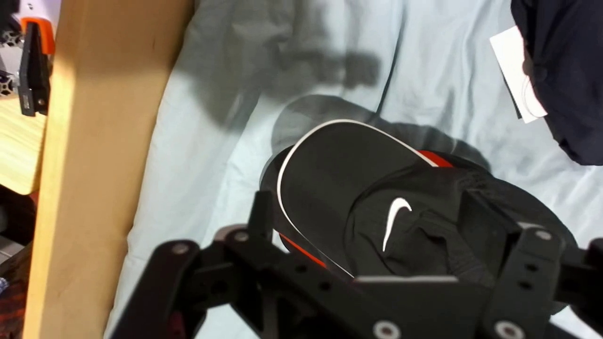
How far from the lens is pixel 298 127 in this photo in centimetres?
40.9

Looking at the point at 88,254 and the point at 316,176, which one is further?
the point at 88,254

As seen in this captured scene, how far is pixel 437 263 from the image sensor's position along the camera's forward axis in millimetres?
315

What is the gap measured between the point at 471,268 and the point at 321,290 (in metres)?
0.28

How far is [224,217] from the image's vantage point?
47.6 cm

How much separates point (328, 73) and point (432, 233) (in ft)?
0.65

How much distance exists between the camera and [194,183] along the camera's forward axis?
44.0 cm

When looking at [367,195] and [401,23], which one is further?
[401,23]

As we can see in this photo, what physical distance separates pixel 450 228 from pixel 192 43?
1.042ft

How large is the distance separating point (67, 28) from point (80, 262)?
27.1cm

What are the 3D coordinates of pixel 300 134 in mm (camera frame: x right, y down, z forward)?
(-4, -42, 412)

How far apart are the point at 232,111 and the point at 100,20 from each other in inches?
6.68

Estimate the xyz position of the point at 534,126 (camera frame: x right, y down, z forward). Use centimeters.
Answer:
(25.2, -4.8, 37.6)

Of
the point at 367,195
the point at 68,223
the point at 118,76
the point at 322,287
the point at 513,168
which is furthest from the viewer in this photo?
the point at 513,168

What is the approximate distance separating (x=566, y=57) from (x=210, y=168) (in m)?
0.38

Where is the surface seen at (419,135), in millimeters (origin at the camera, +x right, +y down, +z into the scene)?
(132, -40, 396)

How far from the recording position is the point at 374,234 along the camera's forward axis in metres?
0.28

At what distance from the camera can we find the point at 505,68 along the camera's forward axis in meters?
0.35

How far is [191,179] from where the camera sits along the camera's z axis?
1.428ft

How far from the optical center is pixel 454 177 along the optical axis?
0.921 feet

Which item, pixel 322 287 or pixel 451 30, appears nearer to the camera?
pixel 322 287

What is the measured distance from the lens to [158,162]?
422mm

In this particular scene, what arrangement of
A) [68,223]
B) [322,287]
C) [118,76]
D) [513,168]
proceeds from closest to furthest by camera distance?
[322,287], [118,76], [68,223], [513,168]
